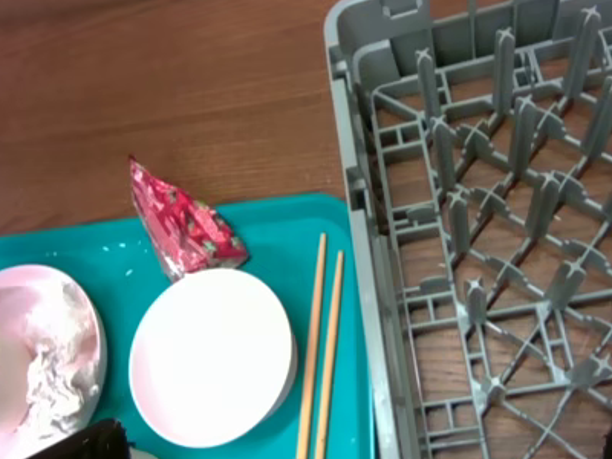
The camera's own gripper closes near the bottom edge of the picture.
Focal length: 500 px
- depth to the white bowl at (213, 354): 0.374 metres
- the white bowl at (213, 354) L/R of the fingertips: left
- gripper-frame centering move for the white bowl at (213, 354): left: 0.115 metres, then down: 0.145 metres
